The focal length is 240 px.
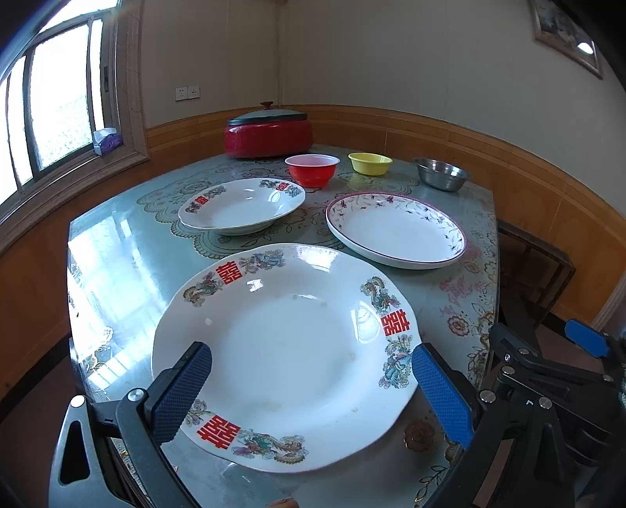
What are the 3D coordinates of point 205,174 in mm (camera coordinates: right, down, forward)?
(-309, -291, 615)

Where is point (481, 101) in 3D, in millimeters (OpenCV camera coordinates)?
(944, -952, 810)

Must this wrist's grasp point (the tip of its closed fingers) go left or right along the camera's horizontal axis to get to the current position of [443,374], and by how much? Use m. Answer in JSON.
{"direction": "right", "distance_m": 0.053}

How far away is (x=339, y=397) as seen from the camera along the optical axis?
14.6 cm

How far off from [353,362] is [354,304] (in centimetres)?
5.3

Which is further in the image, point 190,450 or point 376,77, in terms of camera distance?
point 376,77

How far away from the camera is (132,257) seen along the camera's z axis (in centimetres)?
29.4

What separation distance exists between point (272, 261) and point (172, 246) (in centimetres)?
18.9

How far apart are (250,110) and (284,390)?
1857 millimetres

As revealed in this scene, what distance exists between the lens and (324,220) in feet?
1.213

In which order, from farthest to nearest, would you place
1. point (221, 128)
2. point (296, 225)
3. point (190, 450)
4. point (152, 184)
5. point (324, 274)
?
point (221, 128), point (152, 184), point (296, 225), point (324, 274), point (190, 450)

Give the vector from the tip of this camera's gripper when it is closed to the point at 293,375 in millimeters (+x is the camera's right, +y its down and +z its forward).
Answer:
(-13, 41, 34)

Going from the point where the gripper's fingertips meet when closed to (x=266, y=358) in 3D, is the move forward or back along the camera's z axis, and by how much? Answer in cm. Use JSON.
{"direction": "forward", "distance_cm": 4.5}

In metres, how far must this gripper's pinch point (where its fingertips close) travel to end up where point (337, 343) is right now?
0.065

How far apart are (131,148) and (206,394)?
1.440m

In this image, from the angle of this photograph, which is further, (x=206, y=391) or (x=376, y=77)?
(x=376, y=77)

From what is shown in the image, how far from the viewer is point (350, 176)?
557 mm

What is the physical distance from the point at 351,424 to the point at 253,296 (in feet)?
0.469

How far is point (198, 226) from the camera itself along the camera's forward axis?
1.009ft

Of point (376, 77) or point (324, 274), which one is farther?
point (376, 77)

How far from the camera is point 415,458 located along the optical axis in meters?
0.115

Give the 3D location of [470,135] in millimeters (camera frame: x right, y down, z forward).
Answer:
(909, -786, 970)

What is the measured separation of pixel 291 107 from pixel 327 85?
383 mm

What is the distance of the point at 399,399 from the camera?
0.403 feet

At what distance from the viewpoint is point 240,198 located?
16.00 inches

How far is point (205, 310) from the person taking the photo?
7.54 inches

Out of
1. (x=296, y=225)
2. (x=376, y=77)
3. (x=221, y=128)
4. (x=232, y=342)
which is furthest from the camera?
(x=221, y=128)
